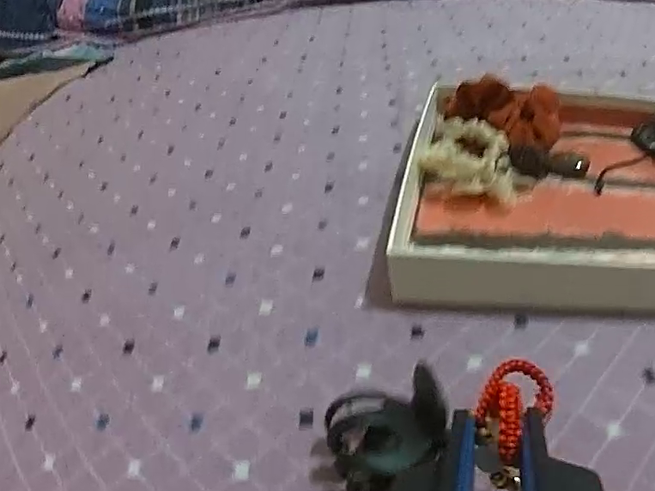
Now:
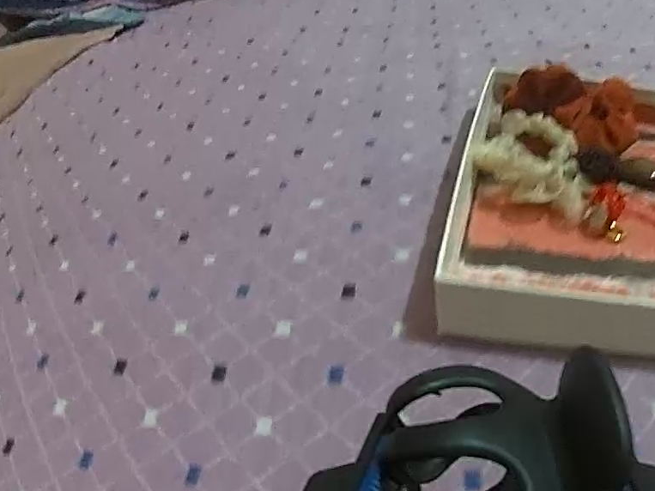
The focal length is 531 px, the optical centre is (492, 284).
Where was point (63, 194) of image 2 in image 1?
[60, 215]
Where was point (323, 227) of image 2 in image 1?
[294, 226]
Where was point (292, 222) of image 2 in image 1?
[267, 224]
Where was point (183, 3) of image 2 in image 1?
[149, 38]
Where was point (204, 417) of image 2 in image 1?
[204, 378]
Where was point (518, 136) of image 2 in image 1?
[457, 140]
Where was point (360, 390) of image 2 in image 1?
[332, 347]
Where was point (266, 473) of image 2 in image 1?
[257, 415]
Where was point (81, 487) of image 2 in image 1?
[100, 444]
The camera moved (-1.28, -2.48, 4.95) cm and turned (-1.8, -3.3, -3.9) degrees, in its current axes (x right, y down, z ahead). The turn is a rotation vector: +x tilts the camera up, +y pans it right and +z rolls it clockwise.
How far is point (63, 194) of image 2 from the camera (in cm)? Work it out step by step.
Same point in image 1: (60, 215)
Lens distortion: too large to triangulate
Depth by eye ≈ 30.1 cm
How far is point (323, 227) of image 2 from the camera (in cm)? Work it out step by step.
Same point in image 1: (294, 226)
Lens distortion: too large to triangulate
Depth by eye ≈ 28.6 cm
